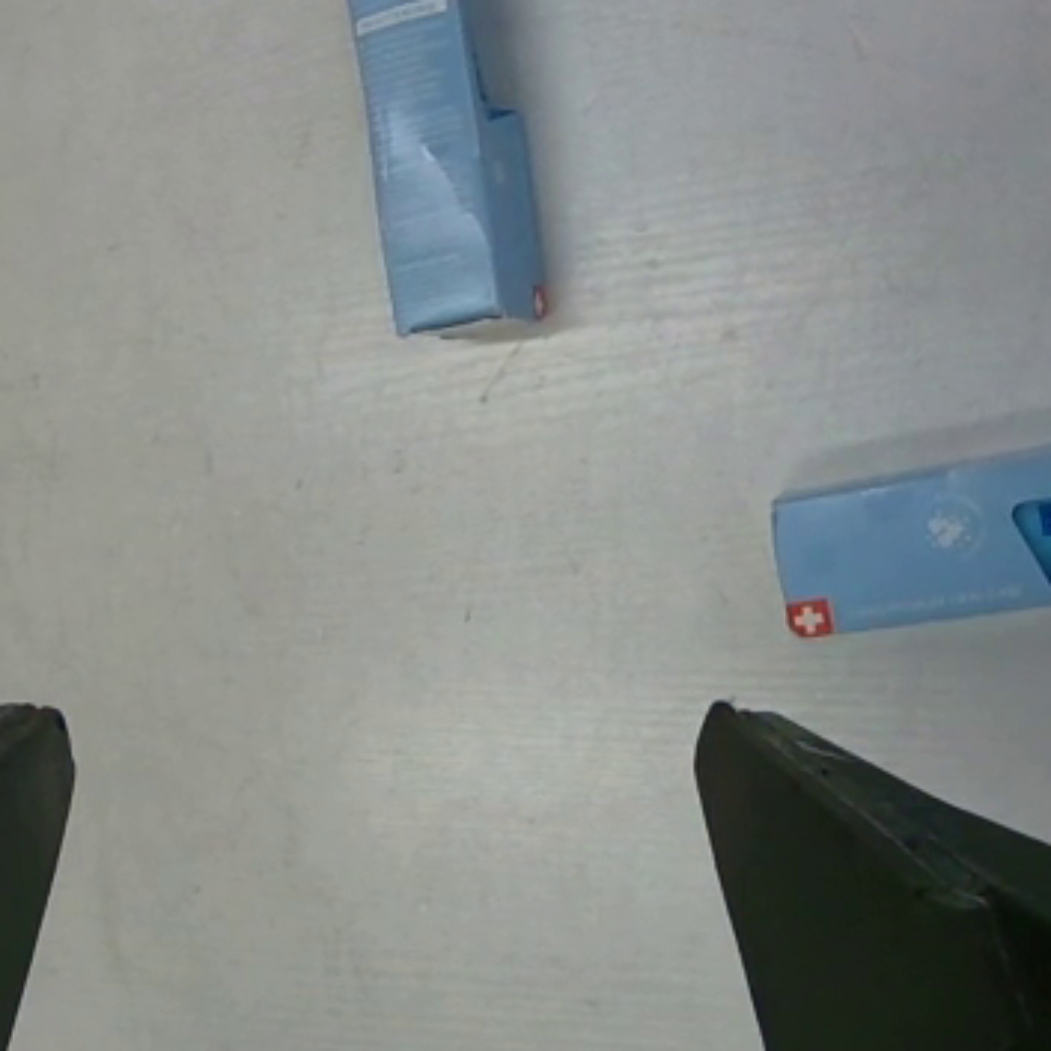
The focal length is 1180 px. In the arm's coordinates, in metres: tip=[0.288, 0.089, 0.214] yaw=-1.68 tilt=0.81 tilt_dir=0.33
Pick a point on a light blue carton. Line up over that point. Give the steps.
Light blue carton: pixel (984, 537)
Where the gripper would land: (668, 518)
Error right in the picture: about 0.081 m
Error up in the picture: about 0.004 m
Picture right, in the arm's axes = (cos(yaw), sin(yaw)) = (cos(-1.68), sin(-1.68)) = (-0.109, -0.994)
Picture up, in the arm's axes = (-sin(yaw), cos(yaw)) = (0.994, -0.109)
Move = error right * picture right + error up * picture up = 0.081 * (-0.109, -0.994) + 0.004 * (0.994, -0.109) = (-0.005, -0.081) m
Target = tip + move = (0.288, 0.089) + (-0.005, -0.081) = (0.283, 0.008) m
Distance to move = sqrt((-0.005)^2 + (-0.081)^2) = 0.081 m
Lined up to begin with (within 0.02 m)? 0.081 >= 0.02, so no
